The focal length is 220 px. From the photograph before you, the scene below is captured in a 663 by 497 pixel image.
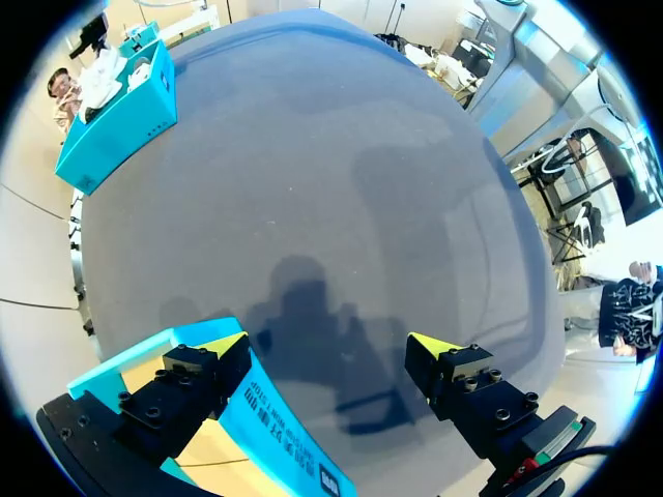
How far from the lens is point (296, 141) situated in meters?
0.322

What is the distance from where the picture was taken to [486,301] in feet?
0.981

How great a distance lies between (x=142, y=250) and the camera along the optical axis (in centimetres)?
26.3

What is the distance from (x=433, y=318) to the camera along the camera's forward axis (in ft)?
0.938

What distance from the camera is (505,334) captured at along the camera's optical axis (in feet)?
0.956

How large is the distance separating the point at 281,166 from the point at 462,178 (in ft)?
1.070

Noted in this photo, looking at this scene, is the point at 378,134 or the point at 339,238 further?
the point at 378,134

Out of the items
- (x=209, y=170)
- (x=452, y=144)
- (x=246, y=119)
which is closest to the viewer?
(x=209, y=170)

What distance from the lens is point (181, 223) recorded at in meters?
0.279

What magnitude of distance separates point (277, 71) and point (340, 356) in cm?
57.3

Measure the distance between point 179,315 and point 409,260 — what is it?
0.343m

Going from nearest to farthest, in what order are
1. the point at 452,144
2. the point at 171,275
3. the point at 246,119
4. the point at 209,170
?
1. the point at 171,275
2. the point at 209,170
3. the point at 246,119
4. the point at 452,144

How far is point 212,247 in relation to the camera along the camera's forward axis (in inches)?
10.90

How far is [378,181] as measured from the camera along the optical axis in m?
0.320

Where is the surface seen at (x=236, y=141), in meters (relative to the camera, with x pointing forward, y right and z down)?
(0.314, -0.158, -0.191)

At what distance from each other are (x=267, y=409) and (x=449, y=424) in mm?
312

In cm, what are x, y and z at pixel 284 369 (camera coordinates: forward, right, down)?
(25.5, -5.9, 15.2)

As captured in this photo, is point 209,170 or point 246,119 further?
point 246,119

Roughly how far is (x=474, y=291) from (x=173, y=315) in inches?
18.53

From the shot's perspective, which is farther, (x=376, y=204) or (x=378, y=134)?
(x=378, y=134)

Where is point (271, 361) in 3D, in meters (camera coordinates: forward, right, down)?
(0.255, -0.076, 0.142)

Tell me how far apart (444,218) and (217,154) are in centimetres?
39.2

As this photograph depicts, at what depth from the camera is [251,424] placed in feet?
0.461
